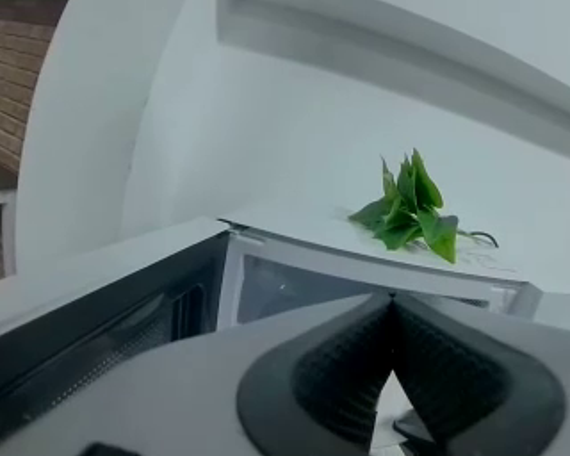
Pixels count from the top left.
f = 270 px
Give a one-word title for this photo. Microwave
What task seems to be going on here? Opening or closing a microwave door
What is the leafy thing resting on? The leafy green plant is on top of the white appliance.
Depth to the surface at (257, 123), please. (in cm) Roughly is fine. 67 centimetres
